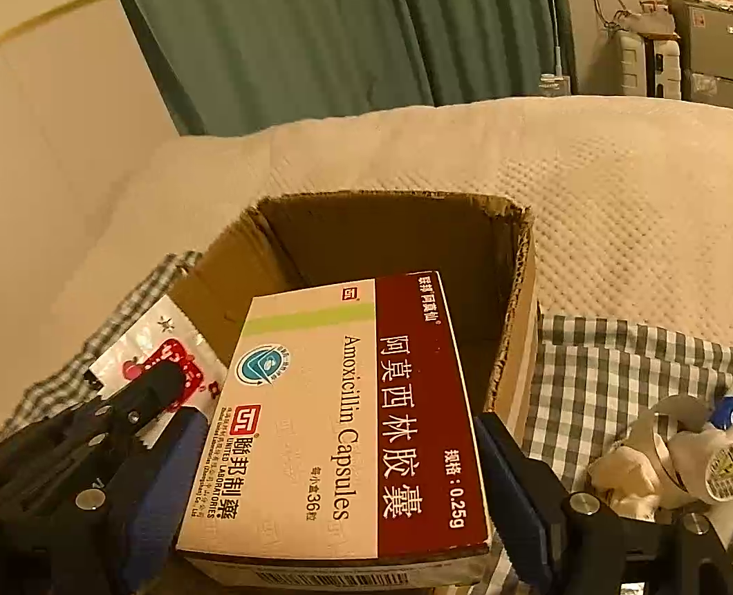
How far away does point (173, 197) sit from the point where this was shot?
65.1 centimeters
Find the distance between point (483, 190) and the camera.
42.1 centimeters
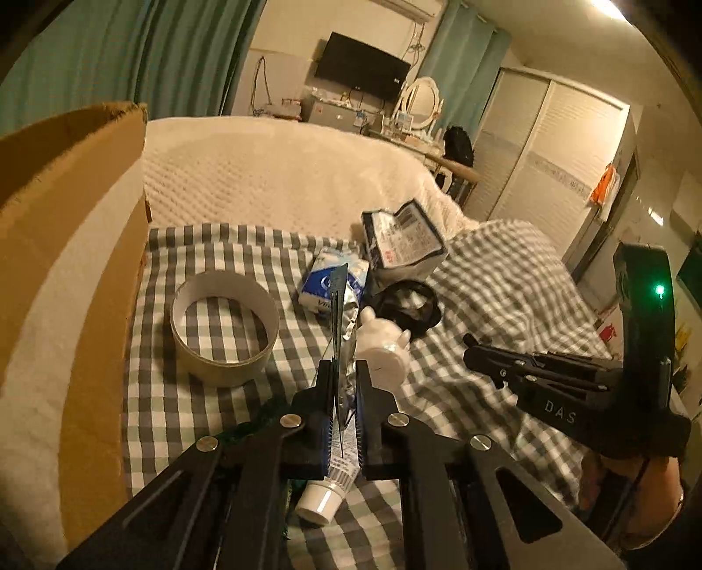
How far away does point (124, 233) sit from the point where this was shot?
11.8 centimeters
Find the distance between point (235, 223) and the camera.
25.6 centimeters
